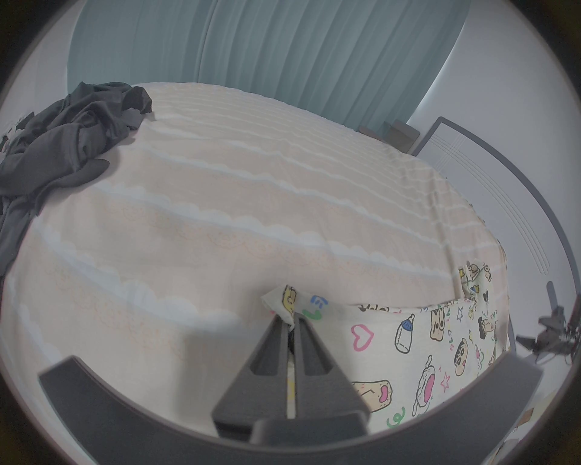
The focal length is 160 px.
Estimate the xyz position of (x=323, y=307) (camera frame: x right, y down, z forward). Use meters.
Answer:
(0.022, 0.050, 0.098)

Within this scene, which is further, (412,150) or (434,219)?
(412,150)

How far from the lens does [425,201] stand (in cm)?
38.1

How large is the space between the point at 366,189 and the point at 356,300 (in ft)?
0.73

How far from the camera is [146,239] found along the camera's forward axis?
0.301ft

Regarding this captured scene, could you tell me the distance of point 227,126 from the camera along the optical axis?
0.26 meters

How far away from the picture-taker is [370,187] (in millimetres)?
284

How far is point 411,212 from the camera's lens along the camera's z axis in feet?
0.98

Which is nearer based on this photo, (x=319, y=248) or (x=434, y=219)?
(x=319, y=248)

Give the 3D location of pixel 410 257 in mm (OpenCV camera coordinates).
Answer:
(171, 35, 187)

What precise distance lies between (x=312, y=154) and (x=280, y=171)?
0.12 m

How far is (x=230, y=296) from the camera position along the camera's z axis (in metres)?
0.09

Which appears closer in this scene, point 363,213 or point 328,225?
point 328,225

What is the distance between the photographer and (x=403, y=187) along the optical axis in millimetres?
396

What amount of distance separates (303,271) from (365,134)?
1406 millimetres

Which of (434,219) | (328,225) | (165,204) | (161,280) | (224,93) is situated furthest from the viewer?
(224,93)

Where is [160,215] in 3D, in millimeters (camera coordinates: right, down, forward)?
(-106, -14, 107)

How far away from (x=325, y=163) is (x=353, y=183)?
0.07 metres

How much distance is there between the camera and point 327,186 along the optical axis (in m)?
0.22

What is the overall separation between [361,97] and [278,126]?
1151 millimetres

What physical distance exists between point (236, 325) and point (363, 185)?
0.973 feet

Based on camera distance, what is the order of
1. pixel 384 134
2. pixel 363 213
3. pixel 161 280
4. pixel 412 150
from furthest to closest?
pixel 384 134
pixel 412 150
pixel 363 213
pixel 161 280

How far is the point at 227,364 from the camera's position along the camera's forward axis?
0.06m
